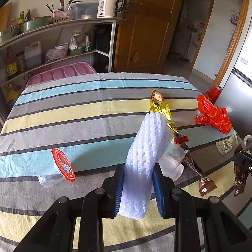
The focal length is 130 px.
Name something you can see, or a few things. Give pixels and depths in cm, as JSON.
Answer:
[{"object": "red printed lid", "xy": [60, 168], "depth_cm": 11.9}, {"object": "gold snack wrapper", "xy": [160, 105], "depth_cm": 21.8}, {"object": "white foam sleeve", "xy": [146, 155], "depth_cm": 10.8}]

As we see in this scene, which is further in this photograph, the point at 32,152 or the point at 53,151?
the point at 32,152

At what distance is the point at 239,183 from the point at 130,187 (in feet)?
0.539

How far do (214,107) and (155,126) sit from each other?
6.65 inches

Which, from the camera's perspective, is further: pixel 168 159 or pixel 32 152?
pixel 32 152

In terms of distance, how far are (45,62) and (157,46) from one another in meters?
1.210

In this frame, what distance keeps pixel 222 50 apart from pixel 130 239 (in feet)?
8.791

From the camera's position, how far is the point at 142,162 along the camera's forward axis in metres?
0.105

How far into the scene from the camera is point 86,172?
0.155m

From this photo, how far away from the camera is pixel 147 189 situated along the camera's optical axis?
103mm

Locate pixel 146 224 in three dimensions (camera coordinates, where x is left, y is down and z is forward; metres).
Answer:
(-0.021, 0.115, 0.112)

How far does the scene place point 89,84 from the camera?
1.030 ft

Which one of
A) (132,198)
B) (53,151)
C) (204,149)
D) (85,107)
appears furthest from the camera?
(85,107)

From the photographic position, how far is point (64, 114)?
0.228 meters

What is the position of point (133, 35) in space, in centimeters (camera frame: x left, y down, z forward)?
(-4.5, -87.1, 97.9)

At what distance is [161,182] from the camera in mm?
82

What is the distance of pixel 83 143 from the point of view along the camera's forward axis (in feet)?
0.613

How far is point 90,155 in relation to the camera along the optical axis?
0.174 meters
